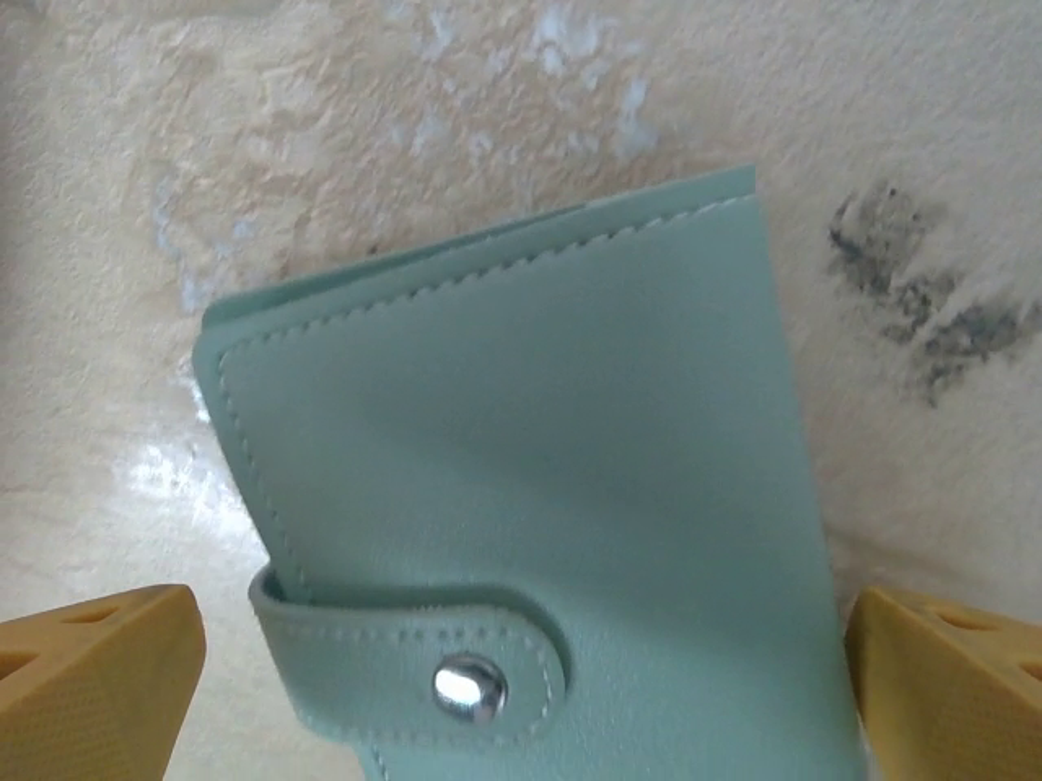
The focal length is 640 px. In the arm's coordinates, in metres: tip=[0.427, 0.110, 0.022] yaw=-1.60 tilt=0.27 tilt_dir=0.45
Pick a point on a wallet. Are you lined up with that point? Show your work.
Wallet: at (538, 472)
Where the gripper would land: (521, 617)
Error right in the image ~ 0.003 m
Error up in the image ~ 0.027 m
Image right, in the arm's axes = (cos(yaw), sin(yaw)) = (cos(-1.60), sin(-1.60)) = (-0.029, -1.000)
Image up, in the arm's axes = (-sin(yaw), cos(yaw)) = (1.000, -0.029)
Move = error right * image right + error up * image up = 0.003 * (-0.029, -1.000) + 0.027 * (1.000, -0.029) = (0.027, -0.004) m
Goal = tip + move = (0.427, 0.110) + (0.027, -0.004) = (0.454, 0.106) m
Distance to move = sqrt(0.027**2 + (-0.004)**2) = 0.027 m
Lined up (within 0.02 m)? 0.027 >= 0.02, so no
